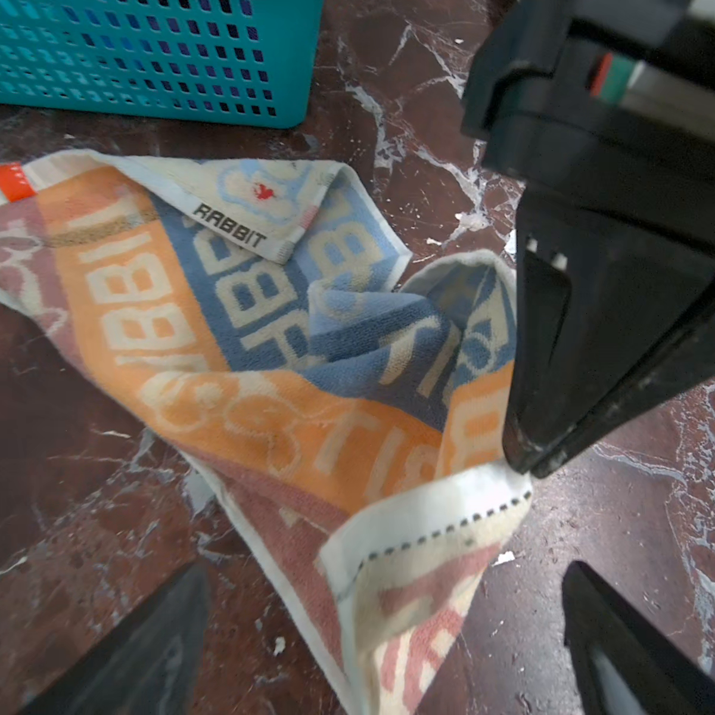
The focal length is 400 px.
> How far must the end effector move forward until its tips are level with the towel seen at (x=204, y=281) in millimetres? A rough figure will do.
Looks like 178 mm.
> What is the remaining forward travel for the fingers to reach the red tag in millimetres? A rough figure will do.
Still 207 mm.
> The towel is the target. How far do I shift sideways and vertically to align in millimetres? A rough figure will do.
108 mm to the left and 15 mm up.
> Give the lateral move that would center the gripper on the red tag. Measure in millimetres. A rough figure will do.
228 mm to the left, roughly.
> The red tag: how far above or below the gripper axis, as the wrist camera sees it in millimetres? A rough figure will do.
Looks like 69 mm up.
